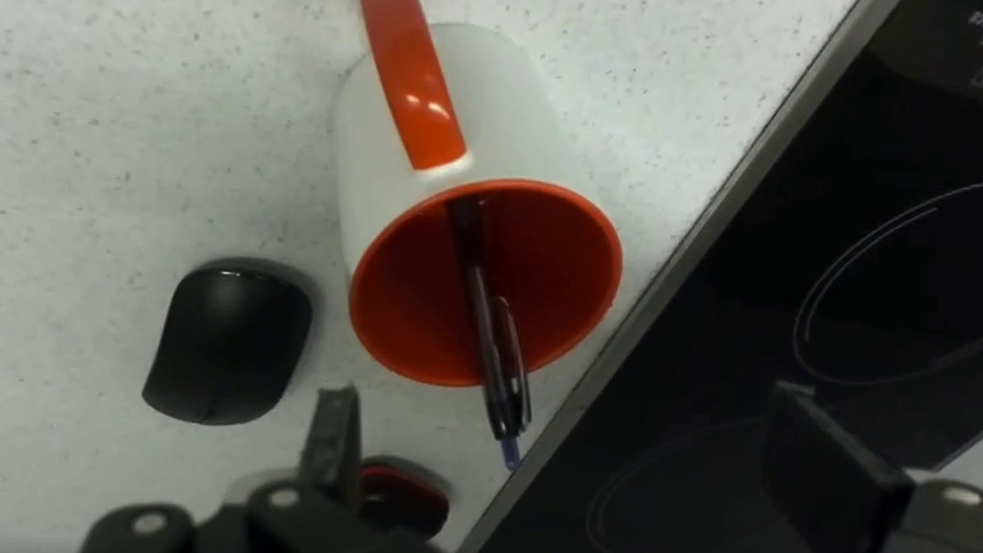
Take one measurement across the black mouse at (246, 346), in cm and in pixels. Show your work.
True size: about 6.2 cm
Endpoints: (164, 321), (298, 363)
Apparent size = sqrt((298 - 164)^2 + (363 - 321)^2) = 140 px
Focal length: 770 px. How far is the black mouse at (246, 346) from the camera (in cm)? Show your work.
Depth = focal length * true size / apparent size = 770 * 6.2 / 140 = 34.1 cm
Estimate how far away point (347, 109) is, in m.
0.261
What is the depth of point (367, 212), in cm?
21.7
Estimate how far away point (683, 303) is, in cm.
38.4
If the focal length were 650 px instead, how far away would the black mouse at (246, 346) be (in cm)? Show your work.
Depth = focal length * true size / apparent size = 650 * 6.2 / 140 = 28.8 cm
